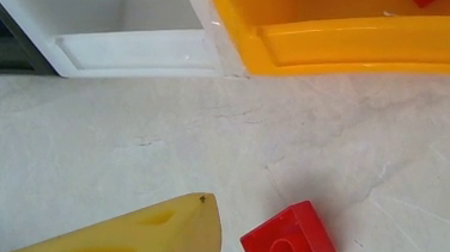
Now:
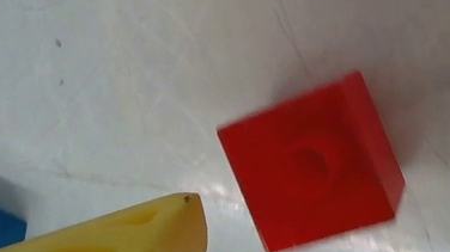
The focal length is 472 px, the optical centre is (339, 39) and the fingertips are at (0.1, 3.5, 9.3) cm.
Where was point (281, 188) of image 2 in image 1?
out of view
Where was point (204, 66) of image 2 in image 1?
[233, 210]
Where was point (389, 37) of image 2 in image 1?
[323, 181]
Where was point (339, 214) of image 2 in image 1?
out of view
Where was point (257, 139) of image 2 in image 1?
[258, 239]
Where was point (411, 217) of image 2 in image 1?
out of view
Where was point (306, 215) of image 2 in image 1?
out of view
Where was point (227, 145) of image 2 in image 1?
[245, 246]
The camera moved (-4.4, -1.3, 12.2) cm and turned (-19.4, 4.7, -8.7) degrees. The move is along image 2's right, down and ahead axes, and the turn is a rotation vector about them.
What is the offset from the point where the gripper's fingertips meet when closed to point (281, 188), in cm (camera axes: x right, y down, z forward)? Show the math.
In image 1: out of view, so can't triangulate
Depth by eye ~ 10.4 cm
Right of the camera = (x - centre x) * depth / focal length = (281 - 339) * 10.4 / 472 = -1.3 cm
Down from the camera = (y - centre y) * depth / focal length = (188 - 39) * 10.4 / 472 = 3.3 cm
Offset = (right, down, depth) - fingertips = (-1.3, 3.3, 10.4) - (0.1, 3.5, 9.3) = (-1.4, -0.2, 1.1) cm
Would the fingertips close on that exact spot? maybe
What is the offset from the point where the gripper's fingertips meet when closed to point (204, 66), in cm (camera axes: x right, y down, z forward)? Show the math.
In image 1: (233, 210)
Lens distortion: too large to triangulate
Depth by eye ~ 13.2 cm
Right of the camera = (x - centre x) * depth / focal length = (204 - 339) * 13.2 / 472 = -3.8 cm
Down from the camera = (y - centre y) * depth / focal length = (66 - 39) * 13.2 / 472 = 0.8 cm
Offset = (right, down, depth) - fingertips = (-3.8, 0.8, 13.2) - (0.1, 3.5, 9.3) = (-3.9, -2.7, 3.9) cm
Would the fingertips close on that exact spot? no
